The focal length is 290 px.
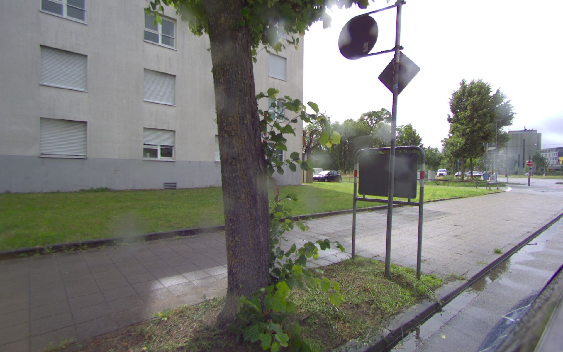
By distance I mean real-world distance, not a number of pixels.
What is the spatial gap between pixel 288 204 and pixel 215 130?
323 inches

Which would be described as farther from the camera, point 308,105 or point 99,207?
point 99,207

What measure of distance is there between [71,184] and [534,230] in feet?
51.5

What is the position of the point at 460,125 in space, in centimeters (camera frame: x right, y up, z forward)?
(2105, 520, 3351)

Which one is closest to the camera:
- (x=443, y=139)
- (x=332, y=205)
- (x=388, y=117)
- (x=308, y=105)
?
(x=308, y=105)

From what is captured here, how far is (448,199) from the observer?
1386 cm

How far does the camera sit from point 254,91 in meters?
2.49

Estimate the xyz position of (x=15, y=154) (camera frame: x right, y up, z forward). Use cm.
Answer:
(-973, 65, 1082)

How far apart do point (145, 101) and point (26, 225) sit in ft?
30.9

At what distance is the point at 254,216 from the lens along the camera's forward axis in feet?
23.8

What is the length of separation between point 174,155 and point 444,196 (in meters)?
13.6

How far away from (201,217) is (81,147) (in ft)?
28.1

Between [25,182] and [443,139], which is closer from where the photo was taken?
[25,182]

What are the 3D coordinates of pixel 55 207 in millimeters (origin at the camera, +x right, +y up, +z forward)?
(-5794, -881, 7604)

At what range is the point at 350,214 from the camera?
28.8 feet

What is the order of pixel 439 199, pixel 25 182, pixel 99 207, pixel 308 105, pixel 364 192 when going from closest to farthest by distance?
pixel 308 105, pixel 364 192, pixel 99 207, pixel 25 182, pixel 439 199

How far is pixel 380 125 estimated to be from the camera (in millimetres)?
52871

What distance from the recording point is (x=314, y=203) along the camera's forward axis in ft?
33.1

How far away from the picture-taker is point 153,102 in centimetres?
1396

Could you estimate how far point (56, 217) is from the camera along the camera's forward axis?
20.6 feet

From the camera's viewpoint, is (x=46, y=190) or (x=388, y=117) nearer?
(x=46, y=190)

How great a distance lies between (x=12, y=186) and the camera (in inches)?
424

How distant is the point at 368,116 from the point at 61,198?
2285 inches
